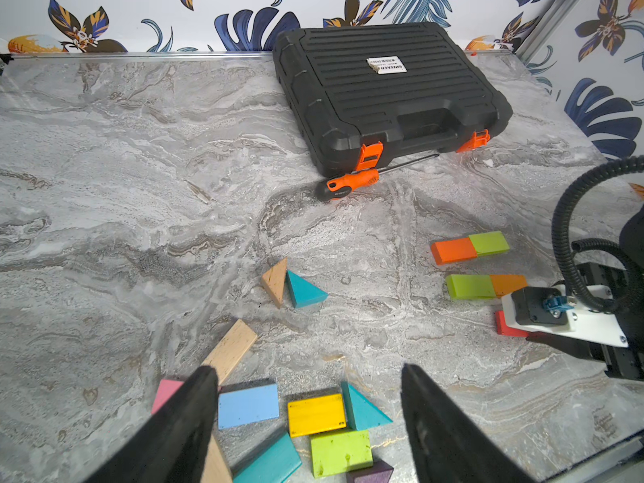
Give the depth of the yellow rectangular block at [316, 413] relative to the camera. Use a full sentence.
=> Along the camera's viewing axis, the yellow rectangular block at [316, 413] is 281 millimetres out.
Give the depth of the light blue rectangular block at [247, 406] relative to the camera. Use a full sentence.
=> Along the camera's viewing axis, the light blue rectangular block at [247, 406] is 274 millimetres out.
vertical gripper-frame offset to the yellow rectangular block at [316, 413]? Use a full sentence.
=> From the hand camera's perspective, the yellow rectangular block at [316, 413] is offset from the gripper centerline by 200 millimetres down.
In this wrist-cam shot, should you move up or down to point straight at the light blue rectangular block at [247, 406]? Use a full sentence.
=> For the jaws to point directly at the light blue rectangular block at [247, 406], the camera frame direction is down.
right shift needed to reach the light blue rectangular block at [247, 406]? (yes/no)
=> no
